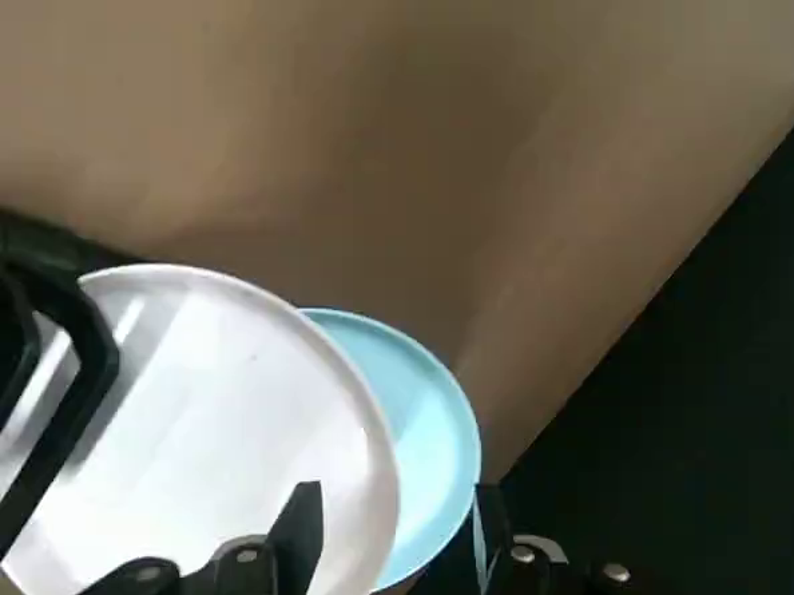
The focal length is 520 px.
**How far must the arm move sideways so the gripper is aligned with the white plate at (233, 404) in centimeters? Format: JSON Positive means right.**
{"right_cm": -8}

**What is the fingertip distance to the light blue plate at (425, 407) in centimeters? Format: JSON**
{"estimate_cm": 14}

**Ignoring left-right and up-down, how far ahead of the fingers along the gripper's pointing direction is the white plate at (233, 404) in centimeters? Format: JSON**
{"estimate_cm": 8}

